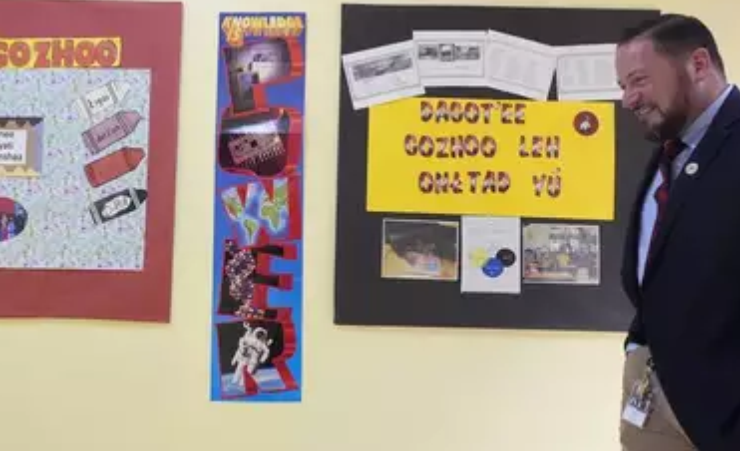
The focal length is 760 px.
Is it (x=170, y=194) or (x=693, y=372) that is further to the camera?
(x=170, y=194)

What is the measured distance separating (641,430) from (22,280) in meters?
2.09

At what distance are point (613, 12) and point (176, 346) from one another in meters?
1.87

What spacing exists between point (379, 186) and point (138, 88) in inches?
35.5

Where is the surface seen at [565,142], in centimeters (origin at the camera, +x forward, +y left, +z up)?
(253, -66, 28)

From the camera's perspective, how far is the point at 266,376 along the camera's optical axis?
8.43 ft

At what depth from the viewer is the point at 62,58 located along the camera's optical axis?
8.90ft

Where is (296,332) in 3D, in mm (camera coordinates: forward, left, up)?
(2572, 243, -357)

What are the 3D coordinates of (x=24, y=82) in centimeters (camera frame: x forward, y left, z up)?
(272, 119, 49)

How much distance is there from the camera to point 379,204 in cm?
257

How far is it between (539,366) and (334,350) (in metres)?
0.69

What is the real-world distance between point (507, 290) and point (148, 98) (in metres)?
1.39

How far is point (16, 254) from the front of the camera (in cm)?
267

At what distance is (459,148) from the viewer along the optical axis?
256 centimetres

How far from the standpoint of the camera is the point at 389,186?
8.43 ft

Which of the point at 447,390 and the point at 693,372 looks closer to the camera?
the point at 693,372

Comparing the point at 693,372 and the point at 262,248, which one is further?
the point at 262,248

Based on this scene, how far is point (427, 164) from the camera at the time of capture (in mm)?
2562

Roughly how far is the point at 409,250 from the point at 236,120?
0.74 meters

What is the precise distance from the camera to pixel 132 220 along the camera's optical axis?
8.68ft

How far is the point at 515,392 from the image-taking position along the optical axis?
8.22 feet
